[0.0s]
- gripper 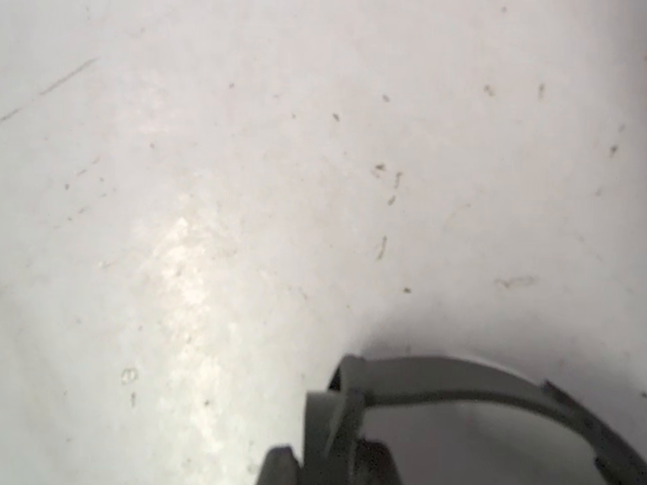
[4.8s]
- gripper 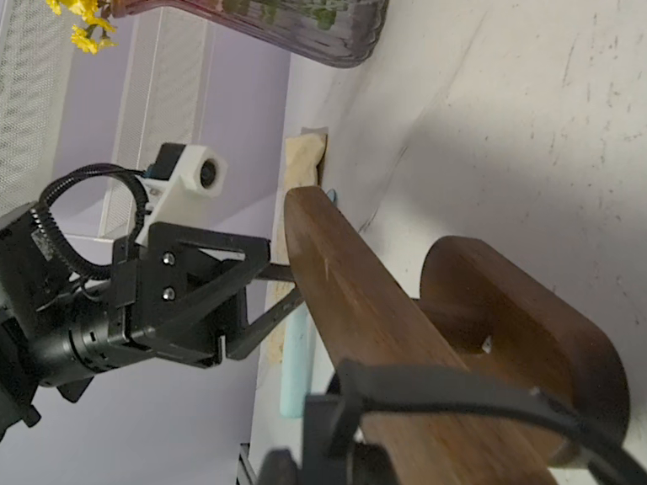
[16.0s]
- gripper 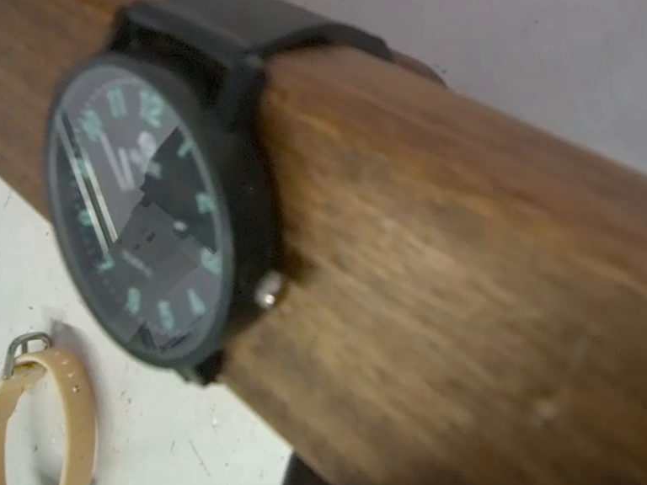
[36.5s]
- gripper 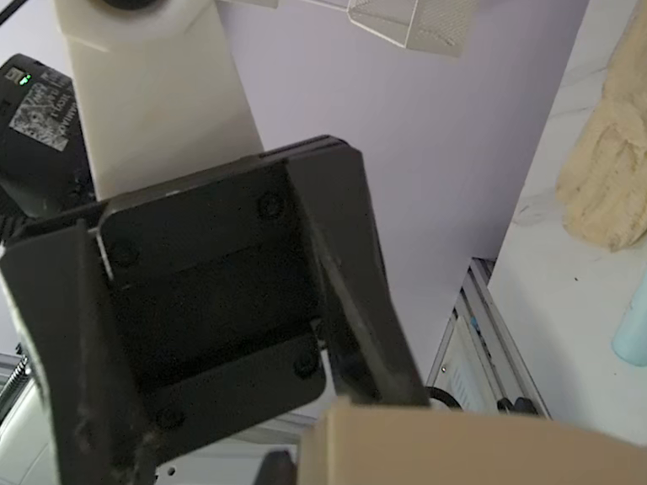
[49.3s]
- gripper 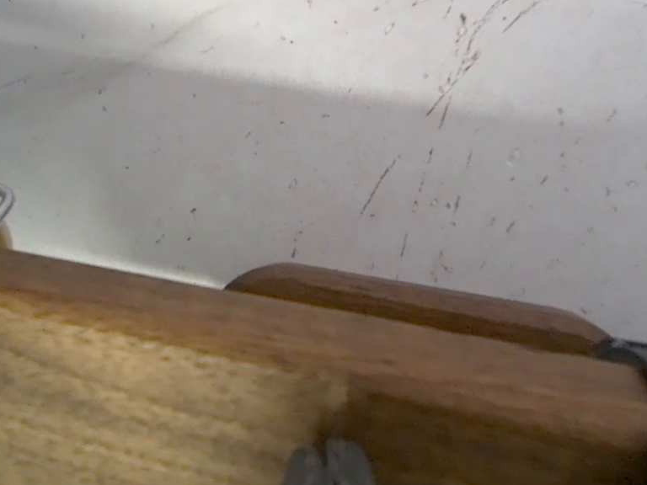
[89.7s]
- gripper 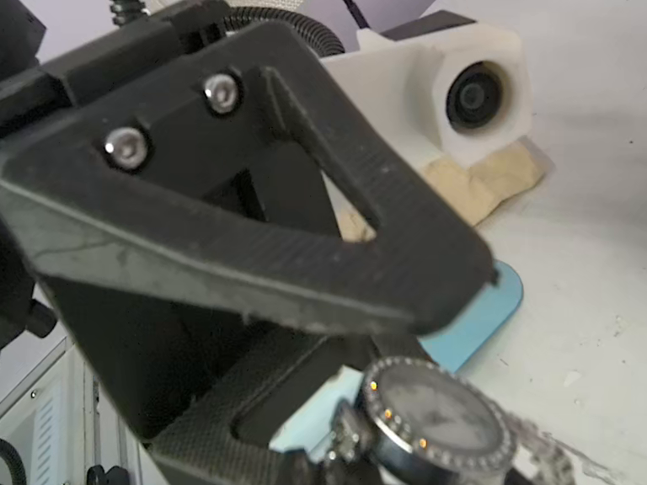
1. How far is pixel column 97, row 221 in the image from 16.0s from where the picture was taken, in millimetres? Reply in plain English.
It's 83 mm away.
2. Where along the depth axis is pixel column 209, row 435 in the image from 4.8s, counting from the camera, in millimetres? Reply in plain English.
I'd say 843 mm.
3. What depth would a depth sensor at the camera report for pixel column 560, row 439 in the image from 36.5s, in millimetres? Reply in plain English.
85 mm or so.
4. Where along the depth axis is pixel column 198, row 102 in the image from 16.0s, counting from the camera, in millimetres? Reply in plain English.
Depth: 68 mm.
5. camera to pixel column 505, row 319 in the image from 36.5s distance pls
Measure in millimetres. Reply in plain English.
Somewhere near 620 mm.
